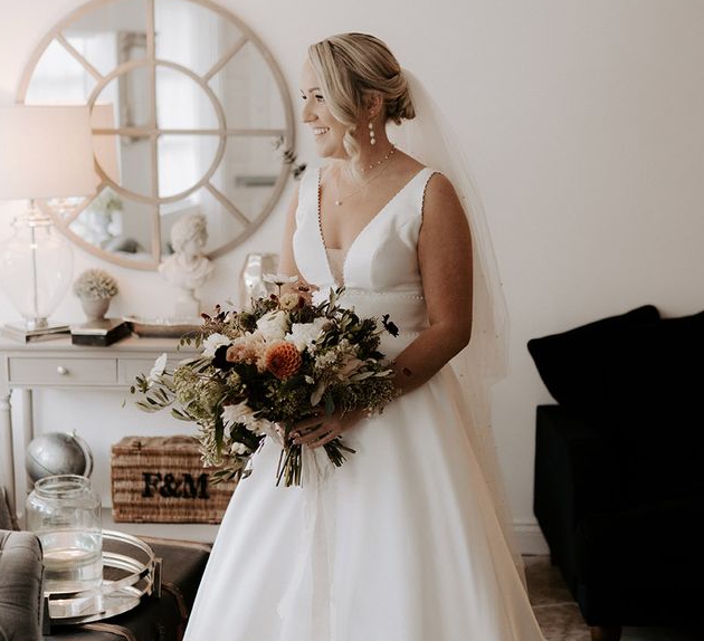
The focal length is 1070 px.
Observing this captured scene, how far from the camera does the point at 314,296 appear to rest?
246 centimetres

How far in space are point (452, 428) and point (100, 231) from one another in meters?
2.34

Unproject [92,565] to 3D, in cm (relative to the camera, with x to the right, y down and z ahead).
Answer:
(-61, 58, 253)

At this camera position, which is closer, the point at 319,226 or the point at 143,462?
the point at 319,226

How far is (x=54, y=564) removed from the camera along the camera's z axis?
2515 millimetres

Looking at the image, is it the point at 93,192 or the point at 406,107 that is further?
the point at 93,192

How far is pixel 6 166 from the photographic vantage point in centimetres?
378

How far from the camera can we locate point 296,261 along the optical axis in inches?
99.1

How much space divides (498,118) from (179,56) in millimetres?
1253

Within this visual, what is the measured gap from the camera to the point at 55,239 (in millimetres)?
4083

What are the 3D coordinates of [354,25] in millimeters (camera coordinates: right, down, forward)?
(11, -1129, 4091)

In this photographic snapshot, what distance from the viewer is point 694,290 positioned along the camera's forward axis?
4.21 m

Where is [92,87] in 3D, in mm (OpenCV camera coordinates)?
(-1003, -899, 4136)

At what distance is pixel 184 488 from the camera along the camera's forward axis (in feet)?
13.4

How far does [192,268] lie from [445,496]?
212 cm

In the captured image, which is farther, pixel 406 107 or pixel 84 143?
pixel 84 143

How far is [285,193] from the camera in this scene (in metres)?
4.19

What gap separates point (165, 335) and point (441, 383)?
186cm

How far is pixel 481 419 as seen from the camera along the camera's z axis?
260 centimetres

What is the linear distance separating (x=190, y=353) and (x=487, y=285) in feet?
5.28

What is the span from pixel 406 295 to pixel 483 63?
201 centimetres
